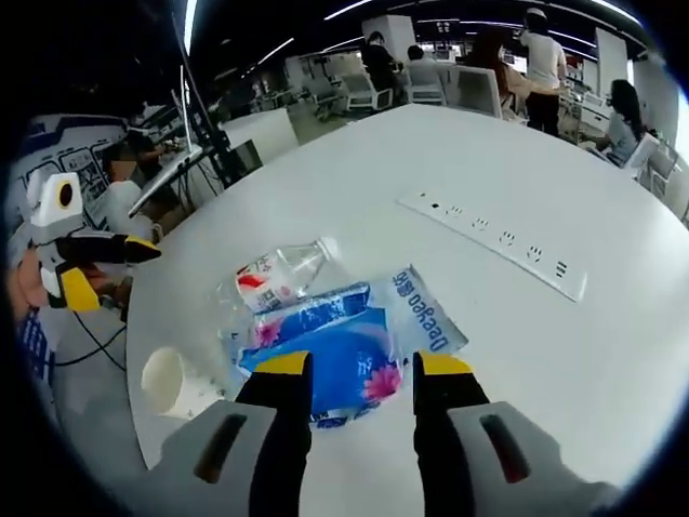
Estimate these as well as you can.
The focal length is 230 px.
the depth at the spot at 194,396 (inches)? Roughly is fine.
5 inches
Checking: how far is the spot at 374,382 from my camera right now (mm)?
160 millimeters
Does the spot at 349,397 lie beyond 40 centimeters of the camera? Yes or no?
no
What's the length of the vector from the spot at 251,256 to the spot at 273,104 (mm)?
5369 millimeters
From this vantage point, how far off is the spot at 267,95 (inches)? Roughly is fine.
156 inches
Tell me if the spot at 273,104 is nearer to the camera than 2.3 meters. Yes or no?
no
